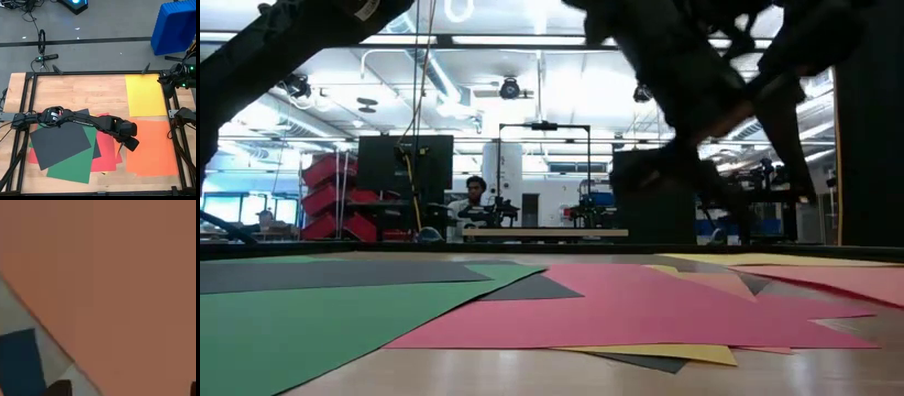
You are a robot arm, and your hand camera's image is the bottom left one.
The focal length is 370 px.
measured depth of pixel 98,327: 16cm
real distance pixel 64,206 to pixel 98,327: 5cm
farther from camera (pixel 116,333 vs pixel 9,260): pixel 116,333
